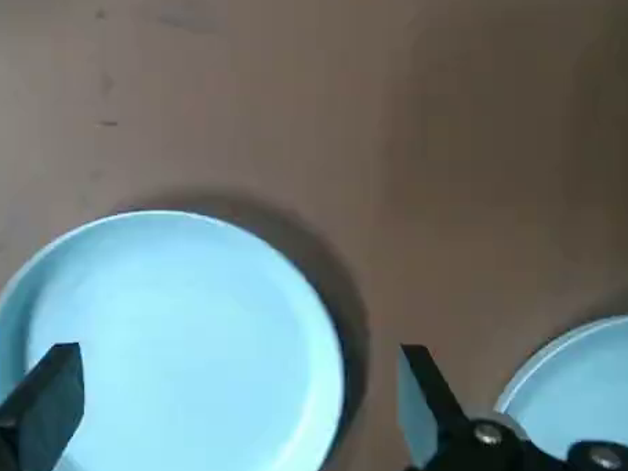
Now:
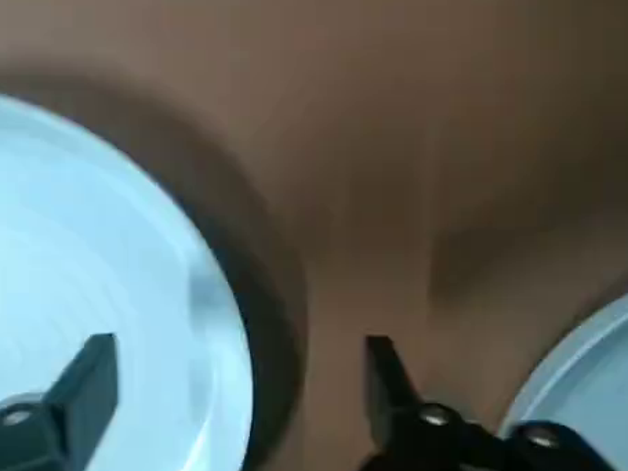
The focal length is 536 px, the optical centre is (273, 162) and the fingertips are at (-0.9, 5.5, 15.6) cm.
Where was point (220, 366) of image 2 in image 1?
[317, 370]
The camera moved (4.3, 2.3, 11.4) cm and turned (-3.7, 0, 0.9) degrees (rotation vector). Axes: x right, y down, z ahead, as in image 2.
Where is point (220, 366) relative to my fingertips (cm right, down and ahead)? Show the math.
Same point in image 1: (317, 370)
Lens distortion: small
Without the rotation = (317, 370) rotated by (3.7, 0, -0.9) degrees = (319, 330)
Shift in x = 319 − 220 = 99 px
Pixels from centre = 319 − 273 = 46 px
Depth = (focal length × move right − pixels from centre × move ahead) ÷ shift = (536 × 4.3 − 46 × 11.4) ÷ 99 = (2304.8 − 524.4) ÷ 99 = 1780.4 ÷ 99 = 18.0 cm
Right of the camera = (x − centre x) × depth ÷ focal length = (220 − 273) × 18.0 ÷ 536 = -1.8 cm
Down from the camera = (y − centre y) × depth ÷ focal length = (366 − 162) × 18.0 ÷ 536 = 6.9 cm
Offset = (right, down, depth) − fingertips = (-1.8, 6.9, 18.0) − (-0.9, 5.5, 15.6) = (-0.9, 1.4, 2.4) cm
If I closed now, would that point be between the fingertips? no
